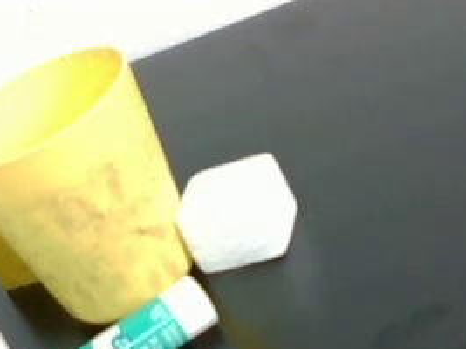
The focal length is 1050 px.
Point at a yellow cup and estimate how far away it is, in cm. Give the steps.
Pixel: (56, 156)
Opposite edges: (6, 240), (158, 138)
Apparent span = √((158 - 6)² + (240 - 138)²) = 183 px
Actual span ≈ 6.5 cm
Depth = focal length × actual span / apparent span = 1050 × 6.5 / 183 = 37.3 cm
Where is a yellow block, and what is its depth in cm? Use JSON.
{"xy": [11, 274], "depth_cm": 44.4}
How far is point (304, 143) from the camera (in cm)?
43.5
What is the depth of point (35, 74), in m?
0.404
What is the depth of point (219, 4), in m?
0.589
